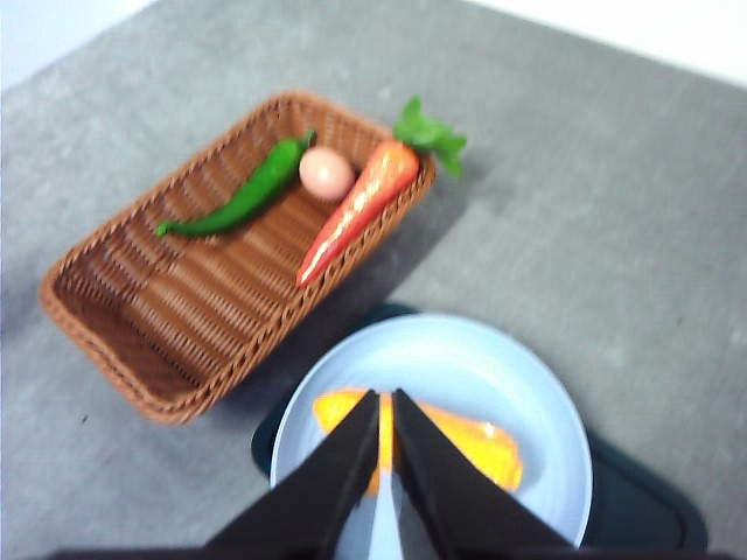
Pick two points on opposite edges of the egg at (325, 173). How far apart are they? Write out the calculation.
Physical size ≈ 4.4 cm
Edge pixels: (312, 194), (339, 153)
Apparent size = √((339 - 312)² + (194 - 153)²) = 49 px
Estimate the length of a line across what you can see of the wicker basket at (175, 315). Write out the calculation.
Physical size ≈ 28.6 cm
Edge pixels: (100, 367), (365, 121)
Apparent size = √((365 - 100)² + (367 - 121)²) = 362 px
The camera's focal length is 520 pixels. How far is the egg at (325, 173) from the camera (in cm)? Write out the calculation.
Distance from the camera = focal length × physical size / apparent size = 520 × 4.4 / 49 = 46.7 cm
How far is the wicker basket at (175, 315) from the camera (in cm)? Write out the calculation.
Distance from the camera = focal length × physical size / apparent size = 520 × 28.6 / 362 = 41.1 cm
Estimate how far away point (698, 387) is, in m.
0.368
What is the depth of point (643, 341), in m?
0.392
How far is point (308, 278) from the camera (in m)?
0.419
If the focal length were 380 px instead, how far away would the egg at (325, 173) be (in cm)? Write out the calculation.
Distance from the camera = focal length × physical size / apparent size = 380 × 4.4 / 49 = 34.1 cm
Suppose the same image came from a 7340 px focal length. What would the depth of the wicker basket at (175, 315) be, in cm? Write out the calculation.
Distance from the camera = focal length × physical size / apparent size = 7340 × 28.6 / 362 = 579.9 cm
